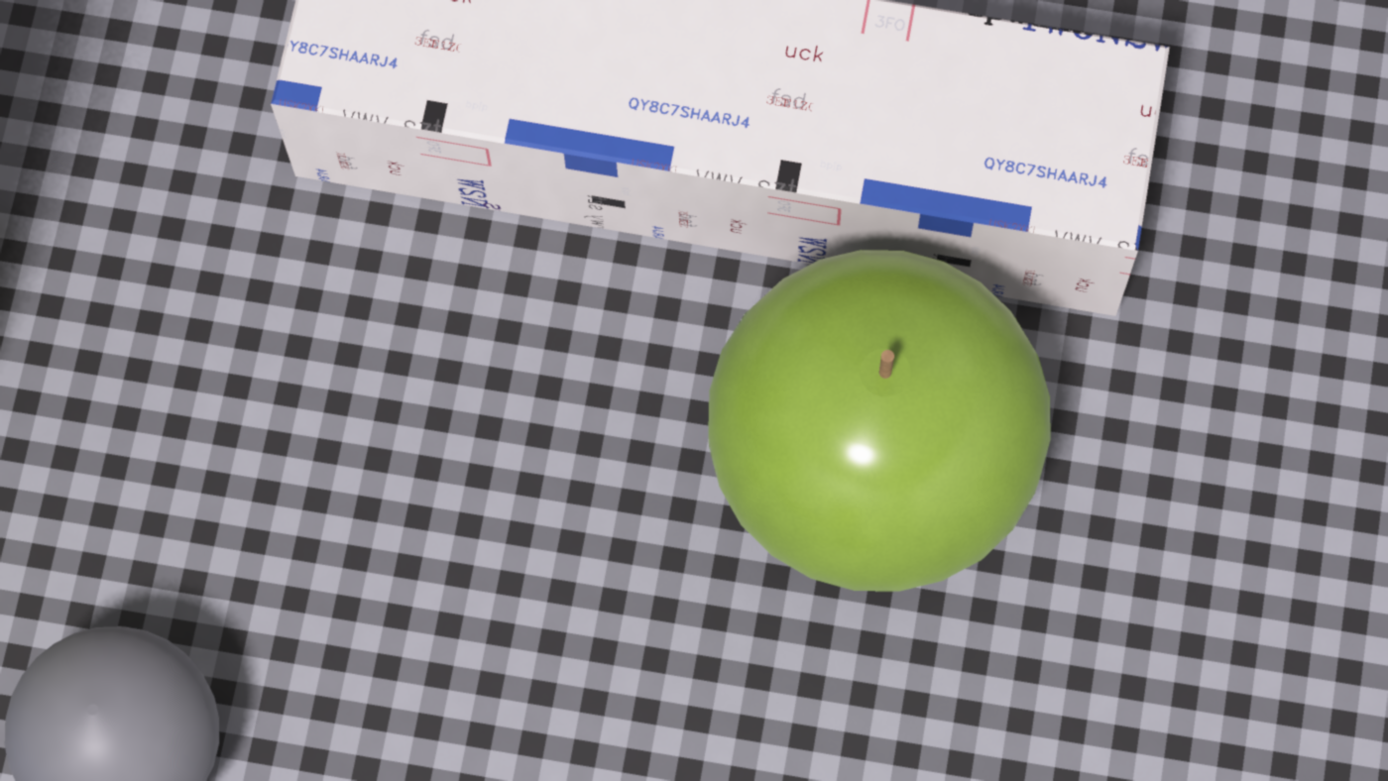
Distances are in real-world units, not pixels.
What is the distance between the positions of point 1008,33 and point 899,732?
0.484 feet

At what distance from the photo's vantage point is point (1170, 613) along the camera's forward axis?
696 millimetres

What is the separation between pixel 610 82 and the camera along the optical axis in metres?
0.688

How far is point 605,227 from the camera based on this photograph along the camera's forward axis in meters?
0.722

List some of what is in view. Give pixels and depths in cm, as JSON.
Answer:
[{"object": "box", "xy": [747, 126], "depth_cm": 68.5}]

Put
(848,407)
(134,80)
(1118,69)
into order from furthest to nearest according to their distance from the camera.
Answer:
1. (134,80)
2. (1118,69)
3. (848,407)

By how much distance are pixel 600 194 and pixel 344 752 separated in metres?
0.129

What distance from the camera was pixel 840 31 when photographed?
691mm

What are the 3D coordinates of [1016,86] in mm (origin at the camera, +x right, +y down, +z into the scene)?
(67, -63, 687)

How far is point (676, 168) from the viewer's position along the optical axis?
0.683m

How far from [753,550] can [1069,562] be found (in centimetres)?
6.7

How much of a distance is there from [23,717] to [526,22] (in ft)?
0.578

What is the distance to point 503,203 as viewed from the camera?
72.0 centimetres

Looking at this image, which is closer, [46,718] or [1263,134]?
[46,718]

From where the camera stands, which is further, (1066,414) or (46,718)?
(1066,414)

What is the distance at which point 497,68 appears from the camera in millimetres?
690

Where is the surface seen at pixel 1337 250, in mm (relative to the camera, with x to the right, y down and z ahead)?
(140, -31, 721)

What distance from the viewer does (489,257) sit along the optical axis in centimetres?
72.2
